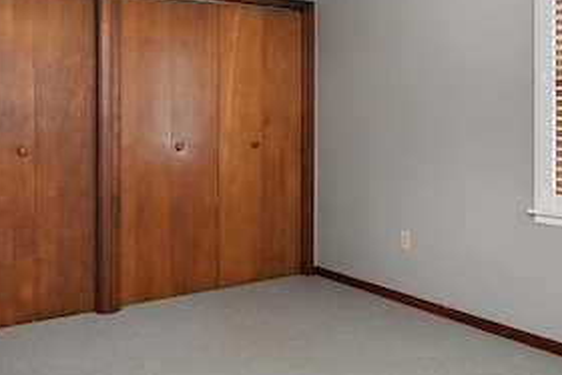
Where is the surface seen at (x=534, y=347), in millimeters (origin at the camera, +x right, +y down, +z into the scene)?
(1367, 863, 3755)

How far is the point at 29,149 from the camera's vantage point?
385 cm

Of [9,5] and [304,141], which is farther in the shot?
[304,141]

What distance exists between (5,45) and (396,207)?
2.75m

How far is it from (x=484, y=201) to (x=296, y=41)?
1951 millimetres

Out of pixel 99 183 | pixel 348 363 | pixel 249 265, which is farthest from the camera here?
pixel 249 265

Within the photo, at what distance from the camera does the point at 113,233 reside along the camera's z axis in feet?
13.7

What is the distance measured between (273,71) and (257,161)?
70 cm

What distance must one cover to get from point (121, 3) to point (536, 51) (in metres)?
2.52

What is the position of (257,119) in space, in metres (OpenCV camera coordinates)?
(-0.19, -0.52, 4.88)

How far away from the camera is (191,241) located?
4639 millimetres

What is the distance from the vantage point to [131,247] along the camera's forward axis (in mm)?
4344

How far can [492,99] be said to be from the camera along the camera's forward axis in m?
3.89

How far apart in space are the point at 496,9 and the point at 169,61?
2.09 m

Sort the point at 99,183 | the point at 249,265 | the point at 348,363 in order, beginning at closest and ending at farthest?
the point at 348,363 → the point at 99,183 → the point at 249,265

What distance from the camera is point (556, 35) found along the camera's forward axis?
11.7ft

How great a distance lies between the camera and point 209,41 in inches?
180

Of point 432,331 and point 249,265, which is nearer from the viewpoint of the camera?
point 432,331

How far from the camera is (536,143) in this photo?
369 cm

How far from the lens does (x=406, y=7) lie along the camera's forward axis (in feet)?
14.3

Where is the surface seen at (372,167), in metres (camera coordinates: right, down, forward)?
(0.64, -0.15, 4.73)

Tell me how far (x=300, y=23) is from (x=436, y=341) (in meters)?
2.61
